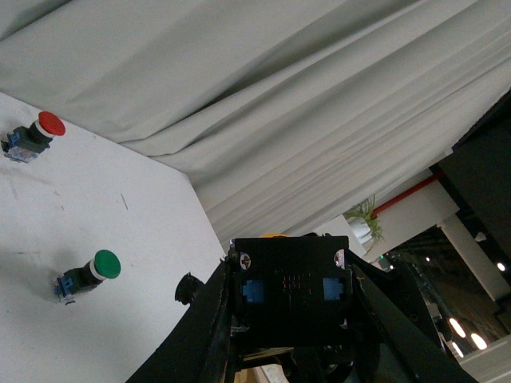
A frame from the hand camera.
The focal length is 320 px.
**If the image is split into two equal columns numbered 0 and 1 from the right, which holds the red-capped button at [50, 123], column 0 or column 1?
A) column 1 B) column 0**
A)

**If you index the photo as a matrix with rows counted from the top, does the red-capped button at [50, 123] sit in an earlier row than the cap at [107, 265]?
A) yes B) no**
A)

